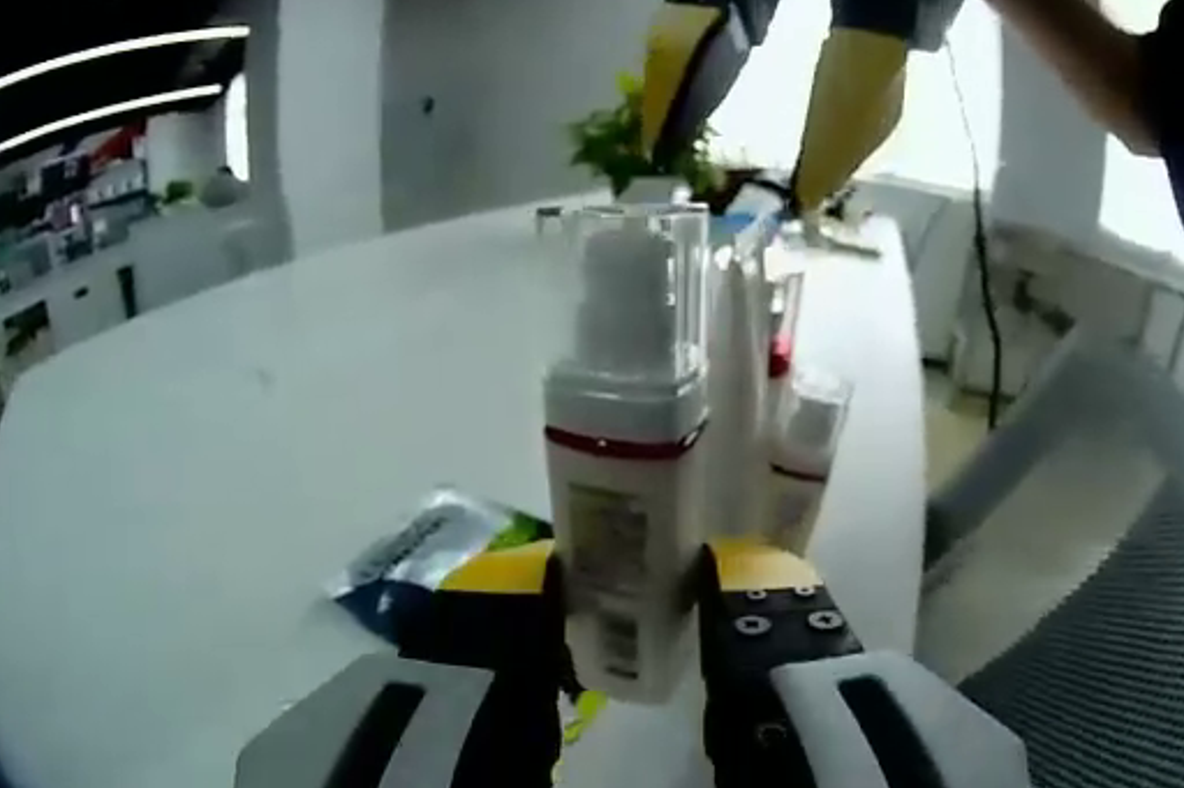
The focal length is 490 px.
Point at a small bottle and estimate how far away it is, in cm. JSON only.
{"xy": [627, 391], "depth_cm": 7.9}
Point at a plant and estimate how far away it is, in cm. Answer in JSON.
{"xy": [607, 135], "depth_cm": 105.0}
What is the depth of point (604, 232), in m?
0.076
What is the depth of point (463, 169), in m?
2.878
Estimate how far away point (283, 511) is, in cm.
26.0
